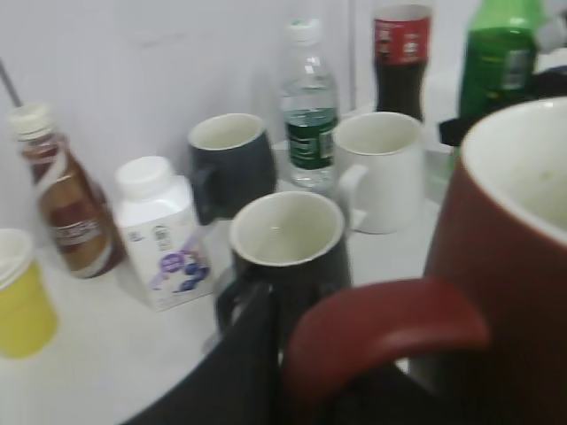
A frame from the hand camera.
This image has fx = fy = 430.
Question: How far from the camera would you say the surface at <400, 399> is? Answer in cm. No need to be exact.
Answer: 7 cm from the camera.

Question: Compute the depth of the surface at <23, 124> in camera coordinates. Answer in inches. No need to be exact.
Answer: The depth is 13 in.

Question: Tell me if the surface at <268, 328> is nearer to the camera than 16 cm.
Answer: yes

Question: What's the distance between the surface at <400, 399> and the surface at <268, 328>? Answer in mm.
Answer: Straight line: 32 mm.

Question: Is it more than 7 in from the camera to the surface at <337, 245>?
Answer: yes

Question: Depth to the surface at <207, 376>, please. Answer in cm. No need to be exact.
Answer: Somewhere near 7 cm.

